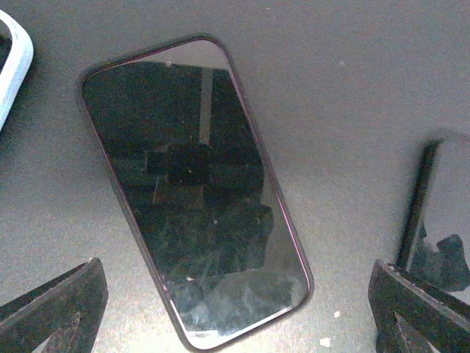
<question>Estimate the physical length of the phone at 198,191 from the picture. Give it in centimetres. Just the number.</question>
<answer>15</answer>
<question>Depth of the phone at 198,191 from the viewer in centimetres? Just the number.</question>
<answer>14</answer>
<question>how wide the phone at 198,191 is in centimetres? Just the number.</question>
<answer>8</answer>
